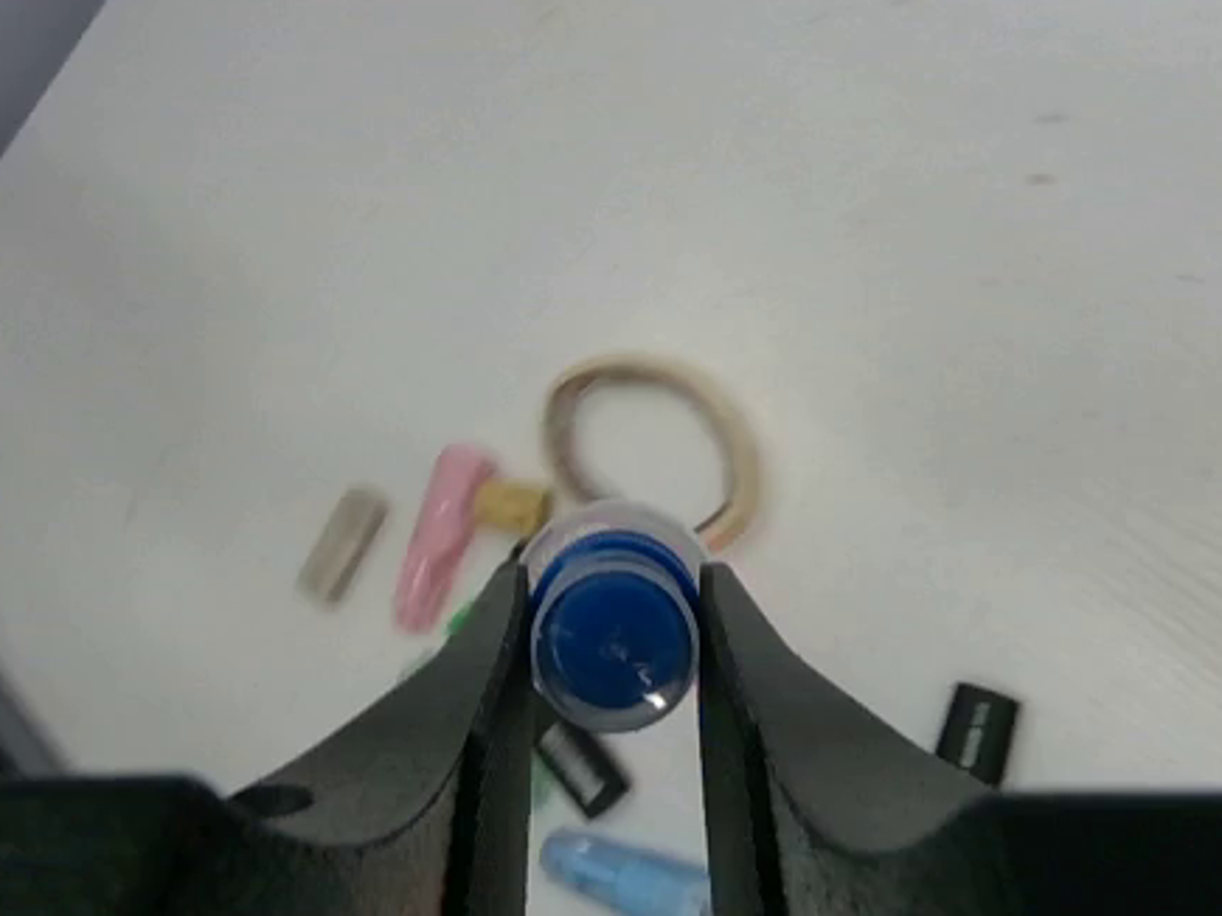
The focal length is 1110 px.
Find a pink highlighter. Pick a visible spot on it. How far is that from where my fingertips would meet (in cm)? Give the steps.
Where the fingertips would meet: at (621, 561), depth ~ 14.9 cm
Pink highlighter: at (462, 467), depth ~ 50.1 cm
Forward = object depth - fingertip depth = 50.1 - 14.9 = 35.2 cm
Right of the fingertips ~ -7.5 cm
Down from the fingertips ~ 0.0 cm
Distance = sqrt(forward**2 + right**2 + down**2) = sqrt(35.2**2 + (-7.5)**2 + 0.0**2) = 36.0 cm
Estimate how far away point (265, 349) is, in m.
0.57
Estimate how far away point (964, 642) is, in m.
0.42
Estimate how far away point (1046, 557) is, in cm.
41.2
